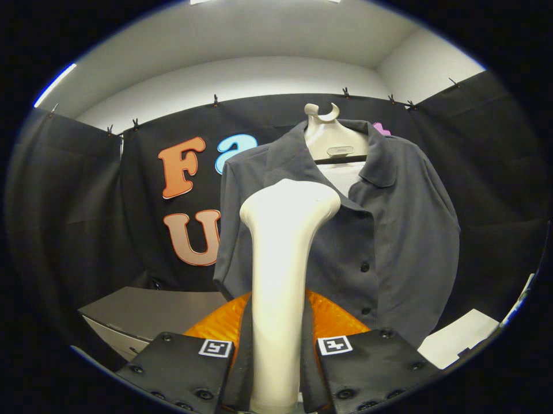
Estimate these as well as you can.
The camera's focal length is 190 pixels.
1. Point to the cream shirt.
can't see any cream shirt
2. If I'm looking through this camera, how far away is the dark grey button-up shirt located at (398, 230)?
roughly 26.9 centimetres
3. For this photo, is the spot at pixel (163, 324) or the spot at pixel (287, 300) closer to the camera?
the spot at pixel (287, 300)
